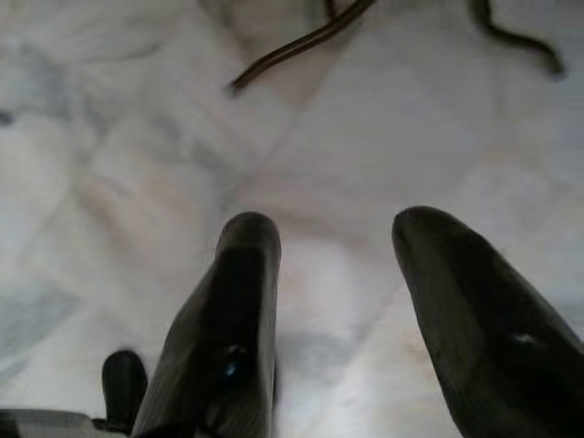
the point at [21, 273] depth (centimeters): 66.4
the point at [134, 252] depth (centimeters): 66.4
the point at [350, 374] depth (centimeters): 59.0
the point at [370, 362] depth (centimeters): 59.1
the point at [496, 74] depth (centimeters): 79.8
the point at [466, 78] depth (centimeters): 79.9
